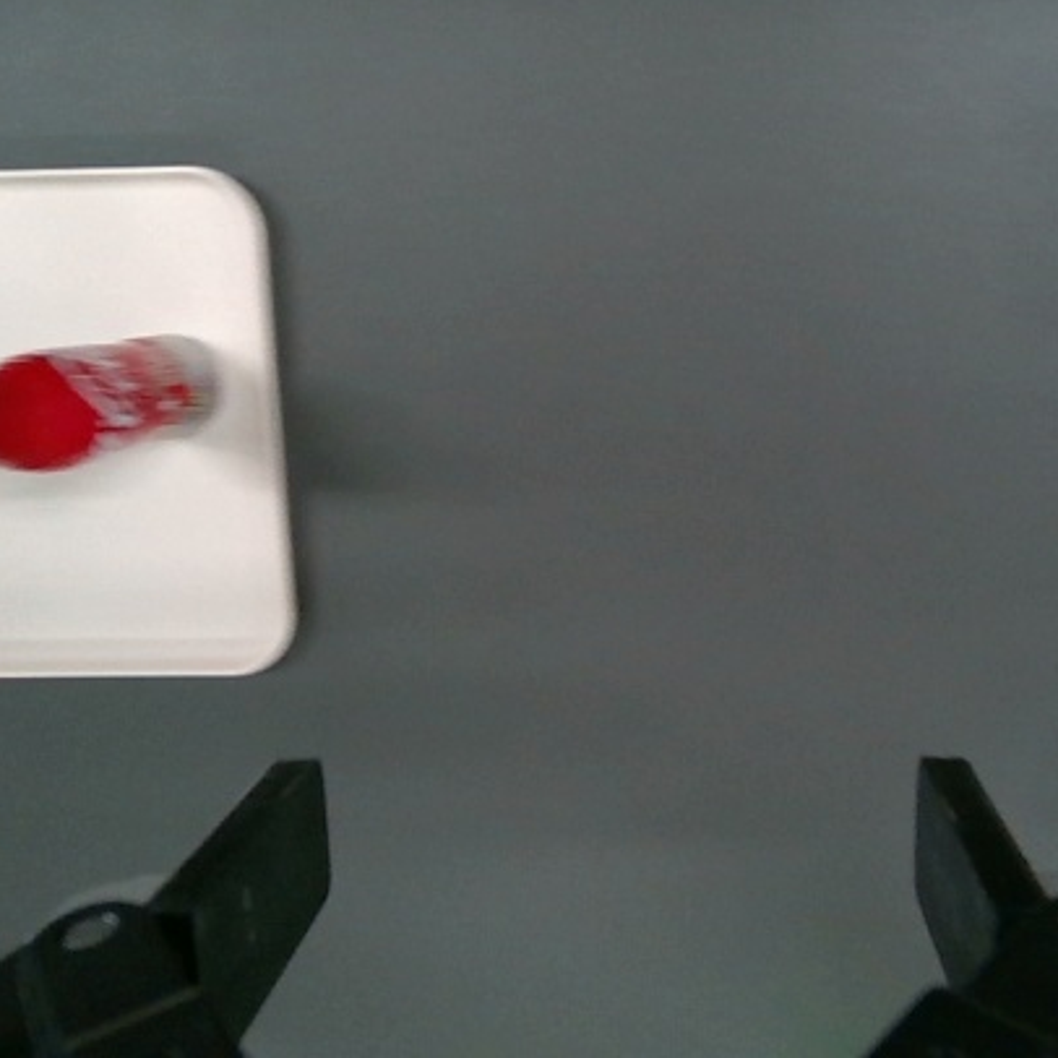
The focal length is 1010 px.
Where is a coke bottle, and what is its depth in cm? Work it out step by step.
Location: (50, 407)
Edge pixels: (27, 356), (43, 470)
Size in pixels = sqrt((43 - 27)^2 + (470 - 356)^2) = 115 px
Real size: about 4.7 cm
Distance = focal length * real size / size in pixels = 1010 * 4.7 / 115 = 41.3 cm
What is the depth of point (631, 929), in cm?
57.5
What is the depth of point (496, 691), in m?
0.553
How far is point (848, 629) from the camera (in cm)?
54.8
